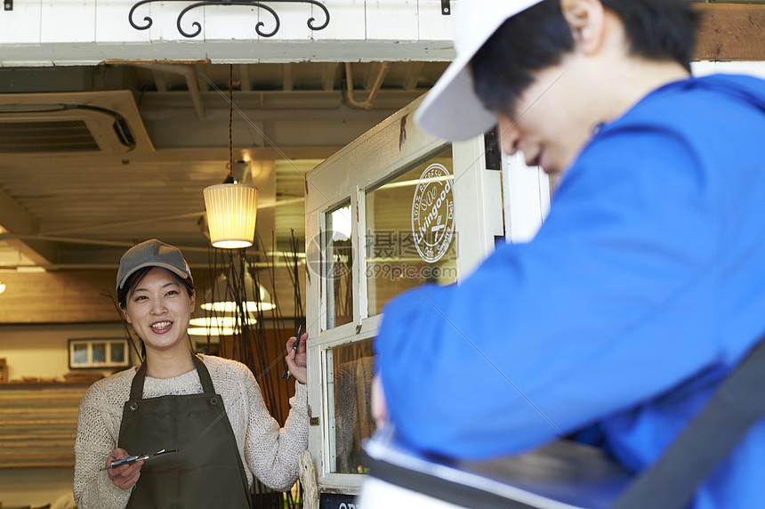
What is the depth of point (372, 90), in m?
4.117
